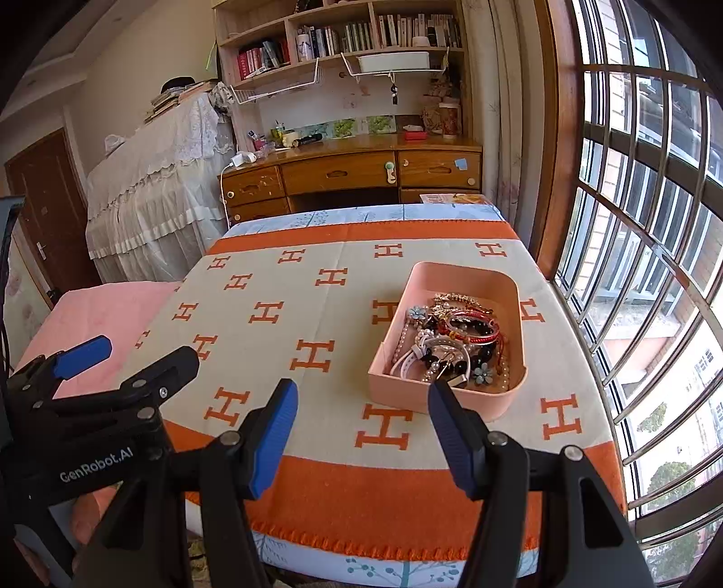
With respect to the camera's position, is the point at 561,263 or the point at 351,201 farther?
the point at 351,201

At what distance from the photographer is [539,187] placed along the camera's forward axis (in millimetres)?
726

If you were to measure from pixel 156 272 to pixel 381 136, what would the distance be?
1526 mm

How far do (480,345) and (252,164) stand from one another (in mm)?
1254

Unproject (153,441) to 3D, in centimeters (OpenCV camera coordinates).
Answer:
(-7.1, 4.4, 6.7)

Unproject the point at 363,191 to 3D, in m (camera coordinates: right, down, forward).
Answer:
(0.008, -0.506, 1.084)

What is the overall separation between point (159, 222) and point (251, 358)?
4.610 ft

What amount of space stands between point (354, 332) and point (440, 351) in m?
0.108

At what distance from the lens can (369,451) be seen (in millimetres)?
218

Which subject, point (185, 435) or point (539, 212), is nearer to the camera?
point (185, 435)

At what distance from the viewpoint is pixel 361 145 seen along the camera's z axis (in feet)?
3.346

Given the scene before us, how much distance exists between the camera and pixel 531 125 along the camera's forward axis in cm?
66.2

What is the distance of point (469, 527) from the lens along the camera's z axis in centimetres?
15.3

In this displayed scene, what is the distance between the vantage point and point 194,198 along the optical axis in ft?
3.592

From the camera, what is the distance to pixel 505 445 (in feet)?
0.228

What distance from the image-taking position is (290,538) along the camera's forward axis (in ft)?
0.530

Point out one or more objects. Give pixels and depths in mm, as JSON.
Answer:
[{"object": "pink tray", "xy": [465, 273], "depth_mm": 324}]

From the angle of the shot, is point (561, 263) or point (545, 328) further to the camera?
point (561, 263)
